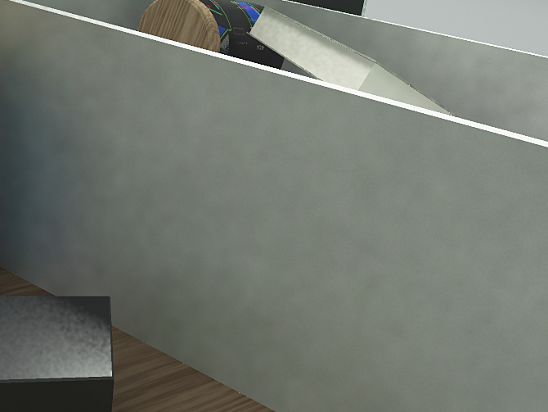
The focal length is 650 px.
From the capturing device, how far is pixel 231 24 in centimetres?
48.9

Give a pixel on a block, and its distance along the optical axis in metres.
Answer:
[42, 369], 0.253 metres

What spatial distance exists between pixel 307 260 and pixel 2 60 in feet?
0.697

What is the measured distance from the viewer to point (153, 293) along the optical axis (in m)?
0.360

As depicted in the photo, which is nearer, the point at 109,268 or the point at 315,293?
the point at 315,293

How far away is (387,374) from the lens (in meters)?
0.300

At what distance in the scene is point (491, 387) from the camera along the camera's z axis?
27.6 cm

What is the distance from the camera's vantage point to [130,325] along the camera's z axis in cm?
37.6

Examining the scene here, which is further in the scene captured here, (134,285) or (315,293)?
(134,285)

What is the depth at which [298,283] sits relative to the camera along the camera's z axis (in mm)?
310

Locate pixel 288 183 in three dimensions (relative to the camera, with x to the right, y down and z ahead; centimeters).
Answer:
(0.7, -1.0, 29.8)

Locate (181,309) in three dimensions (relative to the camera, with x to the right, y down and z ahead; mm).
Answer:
(-50, 56, 353)

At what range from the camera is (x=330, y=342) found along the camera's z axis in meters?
0.311

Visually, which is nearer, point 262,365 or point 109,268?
point 262,365

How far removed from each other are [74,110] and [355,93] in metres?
0.164

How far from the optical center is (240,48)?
0.499 meters

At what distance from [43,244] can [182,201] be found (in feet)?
0.380

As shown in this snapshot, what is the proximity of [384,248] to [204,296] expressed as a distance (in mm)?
107
